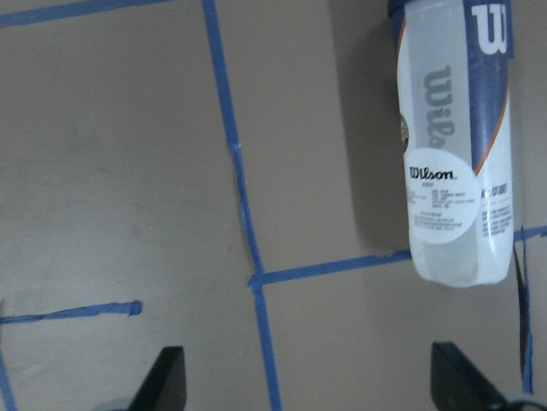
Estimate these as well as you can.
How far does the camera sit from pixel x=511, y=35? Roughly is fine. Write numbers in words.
three hundred thirty millimetres

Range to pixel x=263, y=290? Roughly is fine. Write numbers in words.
three hundred fifty-eight millimetres

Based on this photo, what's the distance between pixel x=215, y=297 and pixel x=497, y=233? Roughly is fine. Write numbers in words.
two hundred twenty-nine millimetres

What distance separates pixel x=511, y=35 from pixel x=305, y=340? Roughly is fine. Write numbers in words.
three hundred thirteen millimetres

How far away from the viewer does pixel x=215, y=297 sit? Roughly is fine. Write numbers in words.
three hundred fifty-seven millimetres

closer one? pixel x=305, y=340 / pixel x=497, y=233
pixel x=497, y=233

